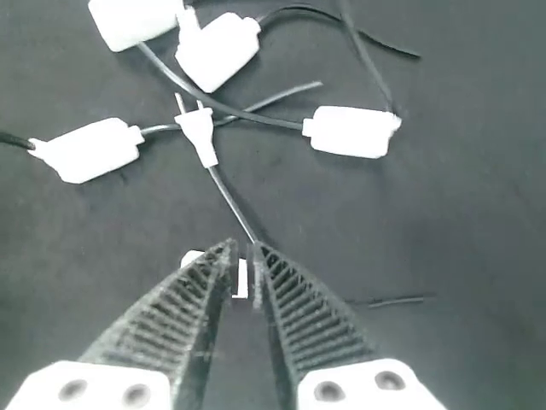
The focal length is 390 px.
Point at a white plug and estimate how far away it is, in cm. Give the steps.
Location: (197, 130)
Edges: (182, 132), (213, 128)
Size in pixels = sqrt((213 - 182)^2 + (132 - 128)^2) = 31 px
Real size: about 2.2 cm
Distance from the camera = focal length * real size / size in pixels = 390 * 2.2 / 31 = 27.7 cm
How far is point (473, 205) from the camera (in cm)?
29.2
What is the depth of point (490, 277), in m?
0.29
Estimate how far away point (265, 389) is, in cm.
27.9
